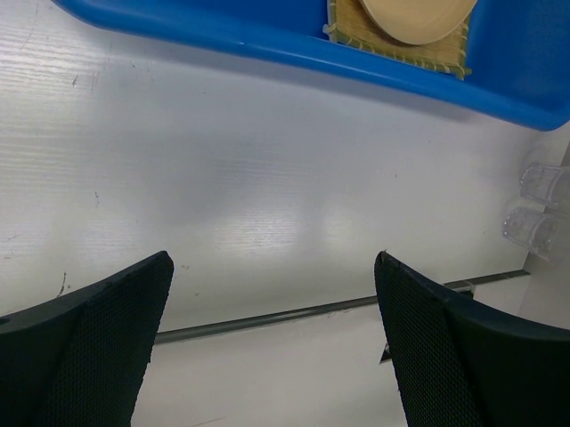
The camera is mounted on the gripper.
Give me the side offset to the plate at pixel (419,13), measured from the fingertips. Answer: 15.4 centimeters to the right, more or less.
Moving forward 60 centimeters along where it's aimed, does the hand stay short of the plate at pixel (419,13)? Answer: No
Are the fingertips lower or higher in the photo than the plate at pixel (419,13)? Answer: In the photo, the fingertips appear lower than the plate at pixel (419,13).
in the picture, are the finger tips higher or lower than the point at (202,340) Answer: In the picture, the finger tips appear higher than the point at (202,340).
